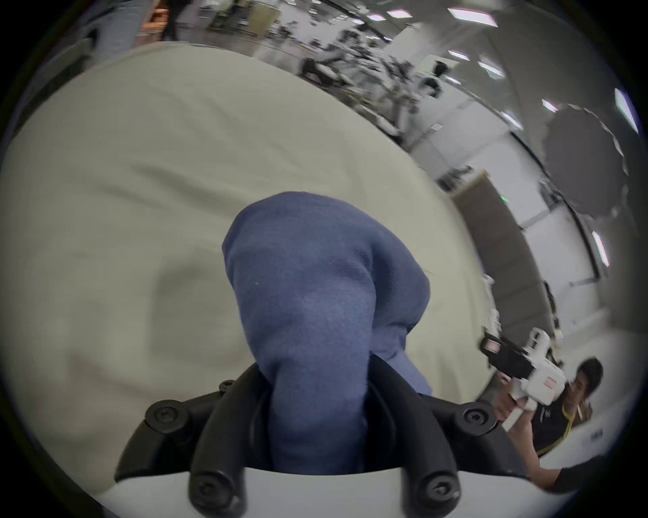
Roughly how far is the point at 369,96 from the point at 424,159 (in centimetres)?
218.7

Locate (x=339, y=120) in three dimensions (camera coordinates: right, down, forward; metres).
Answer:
(0.045, -0.409, 0.465)

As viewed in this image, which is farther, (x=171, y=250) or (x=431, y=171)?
(x=431, y=171)

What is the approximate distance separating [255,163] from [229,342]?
0.628 feet

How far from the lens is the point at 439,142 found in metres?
2.395

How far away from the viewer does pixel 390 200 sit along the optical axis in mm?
372

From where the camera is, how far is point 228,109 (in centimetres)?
21.6

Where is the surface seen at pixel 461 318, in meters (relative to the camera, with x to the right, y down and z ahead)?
(0.332, 0.143, 0.375)

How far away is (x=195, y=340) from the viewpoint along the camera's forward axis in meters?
0.104

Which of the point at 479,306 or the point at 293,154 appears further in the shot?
the point at 479,306

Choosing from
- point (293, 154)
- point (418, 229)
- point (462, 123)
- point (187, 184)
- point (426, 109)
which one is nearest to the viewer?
point (187, 184)

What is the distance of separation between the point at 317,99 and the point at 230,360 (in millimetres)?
683

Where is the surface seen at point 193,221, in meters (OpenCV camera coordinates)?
(-0.108, -0.032, 0.133)

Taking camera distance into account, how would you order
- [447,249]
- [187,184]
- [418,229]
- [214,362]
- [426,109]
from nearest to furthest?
1. [214,362]
2. [187,184]
3. [418,229]
4. [447,249]
5. [426,109]

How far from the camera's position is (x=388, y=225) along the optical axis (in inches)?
12.42

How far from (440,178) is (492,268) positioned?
6.912ft

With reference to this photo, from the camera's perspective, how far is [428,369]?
0.744 feet

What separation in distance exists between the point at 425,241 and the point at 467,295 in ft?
0.887

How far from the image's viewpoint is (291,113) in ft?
1.037

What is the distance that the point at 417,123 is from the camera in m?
2.783

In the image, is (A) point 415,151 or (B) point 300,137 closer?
(B) point 300,137

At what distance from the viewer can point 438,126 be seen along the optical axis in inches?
94.51

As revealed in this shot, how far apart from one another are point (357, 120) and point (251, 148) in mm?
599
